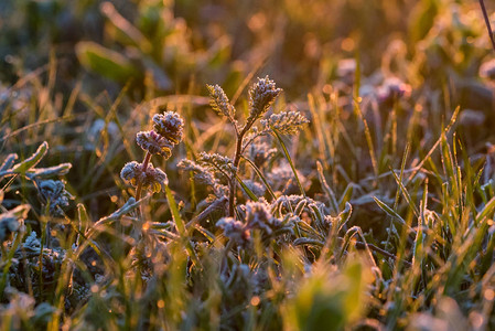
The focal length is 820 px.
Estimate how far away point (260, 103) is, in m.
0.32
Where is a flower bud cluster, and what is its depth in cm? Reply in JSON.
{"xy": [154, 146], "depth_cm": 33.6}
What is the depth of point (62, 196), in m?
0.34
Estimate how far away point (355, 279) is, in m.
0.25
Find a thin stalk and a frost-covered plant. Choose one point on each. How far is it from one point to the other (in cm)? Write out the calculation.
Thin stalk: pixel (235, 171), depth ~ 33.0 cm
Frost-covered plant: pixel (248, 130), depth ~ 33.9 cm
Difference in the image plane ~ 1.8 cm
Depth difference = 33.9 - 33.0 = 0.9 cm
Total distance = sqrt(difference in the image plane**2 + depth difference**2) = sqrt(1.8**2 + 0.9**2) = 2.0 cm
